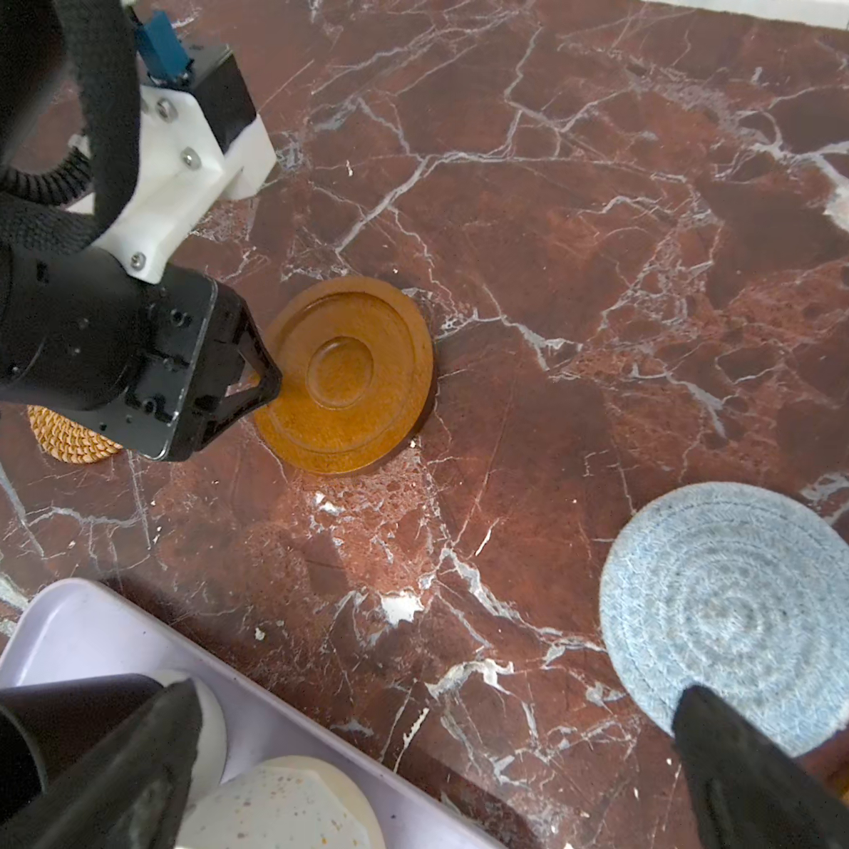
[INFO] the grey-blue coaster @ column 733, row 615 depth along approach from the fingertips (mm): 88
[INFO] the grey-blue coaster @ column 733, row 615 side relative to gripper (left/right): right
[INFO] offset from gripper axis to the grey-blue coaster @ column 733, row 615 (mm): right 133 / down 72
